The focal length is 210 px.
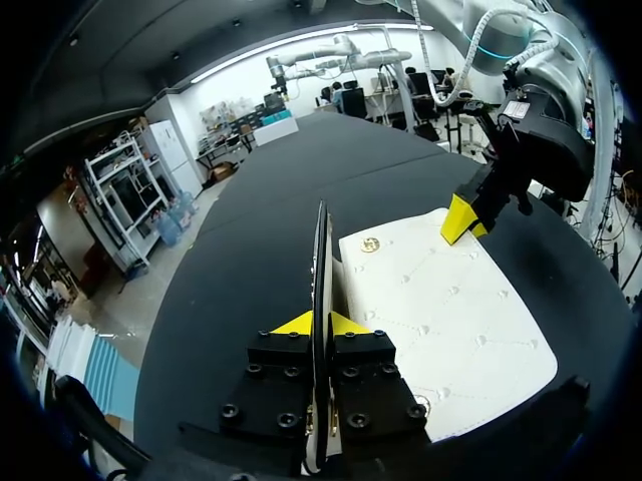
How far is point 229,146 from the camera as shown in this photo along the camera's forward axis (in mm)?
3928

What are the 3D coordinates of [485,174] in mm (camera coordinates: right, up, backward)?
(141, 55, -136)

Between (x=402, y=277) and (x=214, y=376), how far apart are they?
224 mm

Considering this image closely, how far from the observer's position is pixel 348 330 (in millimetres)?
90

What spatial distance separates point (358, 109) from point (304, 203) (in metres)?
4.19

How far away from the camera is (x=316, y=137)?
3.065 feet

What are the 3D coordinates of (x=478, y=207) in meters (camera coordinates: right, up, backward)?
(0.136, 0.026, -0.144)

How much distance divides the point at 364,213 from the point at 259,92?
5.45 m

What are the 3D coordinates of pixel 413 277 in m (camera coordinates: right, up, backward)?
(0.076, -0.032, -0.160)

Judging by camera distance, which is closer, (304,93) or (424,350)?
(424,350)

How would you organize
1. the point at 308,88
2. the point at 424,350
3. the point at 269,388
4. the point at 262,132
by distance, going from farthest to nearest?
the point at 308,88 → the point at 262,132 → the point at 424,350 → the point at 269,388

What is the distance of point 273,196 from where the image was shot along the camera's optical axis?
504mm

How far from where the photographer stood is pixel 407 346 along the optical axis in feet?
0.37

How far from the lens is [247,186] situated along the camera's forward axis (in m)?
0.64

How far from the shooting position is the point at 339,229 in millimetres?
319

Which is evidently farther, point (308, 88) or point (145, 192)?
point (308, 88)

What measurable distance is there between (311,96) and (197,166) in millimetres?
3260

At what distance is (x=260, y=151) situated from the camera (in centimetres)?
111.8

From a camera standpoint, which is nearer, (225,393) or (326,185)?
(225,393)

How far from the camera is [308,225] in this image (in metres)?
0.35

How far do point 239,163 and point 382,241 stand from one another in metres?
5.33

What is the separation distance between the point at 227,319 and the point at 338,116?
61.75 inches

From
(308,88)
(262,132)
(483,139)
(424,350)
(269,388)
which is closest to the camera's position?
(269,388)
